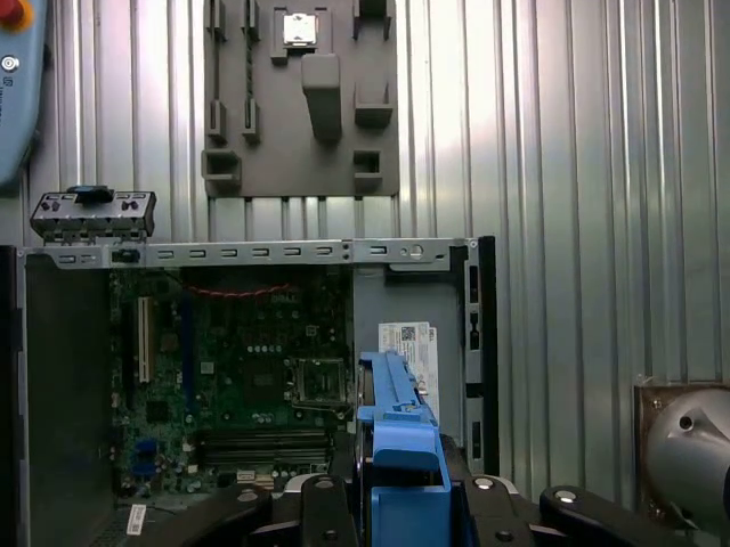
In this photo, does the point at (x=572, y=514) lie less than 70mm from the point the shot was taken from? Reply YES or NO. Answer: NO
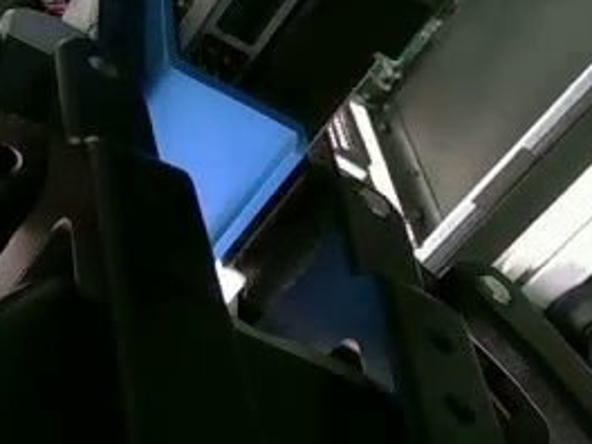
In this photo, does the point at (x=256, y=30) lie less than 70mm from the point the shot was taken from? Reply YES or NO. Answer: NO
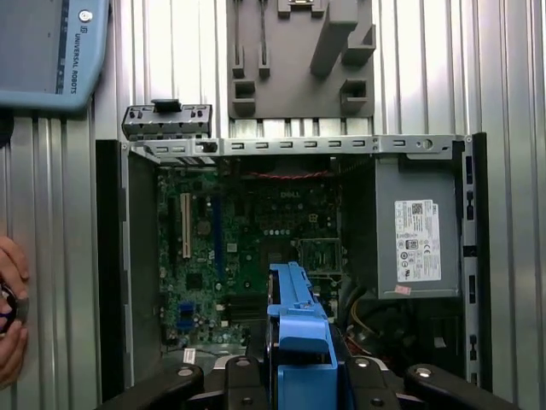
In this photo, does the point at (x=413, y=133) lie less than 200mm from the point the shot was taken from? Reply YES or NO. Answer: NO
